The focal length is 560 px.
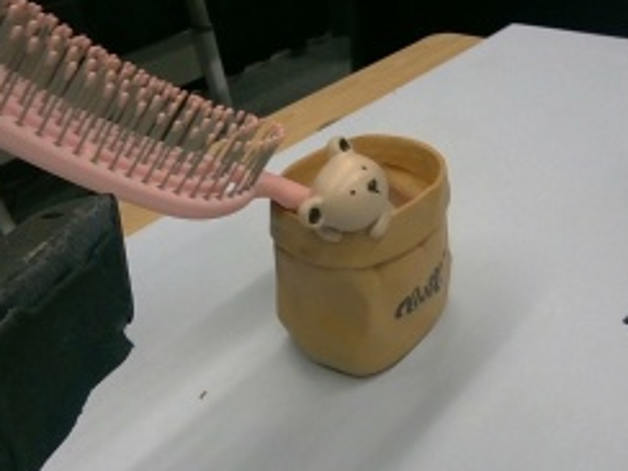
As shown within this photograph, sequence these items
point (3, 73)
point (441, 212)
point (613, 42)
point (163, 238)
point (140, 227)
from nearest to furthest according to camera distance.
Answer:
point (3, 73), point (441, 212), point (163, 238), point (140, 227), point (613, 42)

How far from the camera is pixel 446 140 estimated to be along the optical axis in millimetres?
408

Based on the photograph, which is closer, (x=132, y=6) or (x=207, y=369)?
(x=207, y=369)

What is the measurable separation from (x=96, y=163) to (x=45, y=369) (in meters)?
0.088

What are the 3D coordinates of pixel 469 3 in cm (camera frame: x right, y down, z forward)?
(35.8, -53.1, 127.0)

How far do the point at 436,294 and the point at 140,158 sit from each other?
14.1 centimetres

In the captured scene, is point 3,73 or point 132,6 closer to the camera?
point 3,73

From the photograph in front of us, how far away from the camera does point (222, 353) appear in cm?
27.0

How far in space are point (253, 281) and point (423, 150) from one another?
12.2 cm

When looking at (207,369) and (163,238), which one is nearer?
(207,369)

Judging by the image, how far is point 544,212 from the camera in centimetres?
32.0

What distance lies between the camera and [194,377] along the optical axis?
0.261m

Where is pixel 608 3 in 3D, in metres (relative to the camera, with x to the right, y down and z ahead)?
(0.511, -0.402, 0.945)

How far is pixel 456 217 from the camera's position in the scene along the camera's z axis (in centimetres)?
33.0

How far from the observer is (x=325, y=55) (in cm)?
246.2

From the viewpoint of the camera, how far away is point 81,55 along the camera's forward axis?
0.491 ft

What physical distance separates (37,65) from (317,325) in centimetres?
14.0

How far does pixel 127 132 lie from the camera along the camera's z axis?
0.159m

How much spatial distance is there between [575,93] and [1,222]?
1497 millimetres

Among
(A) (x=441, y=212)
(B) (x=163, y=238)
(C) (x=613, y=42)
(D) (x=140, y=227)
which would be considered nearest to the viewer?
(A) (x=441, y=212)

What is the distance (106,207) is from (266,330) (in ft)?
0.640

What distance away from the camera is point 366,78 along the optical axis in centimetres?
58.2

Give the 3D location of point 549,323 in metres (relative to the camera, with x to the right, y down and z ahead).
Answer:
(0.110, 0.041, 0.253)
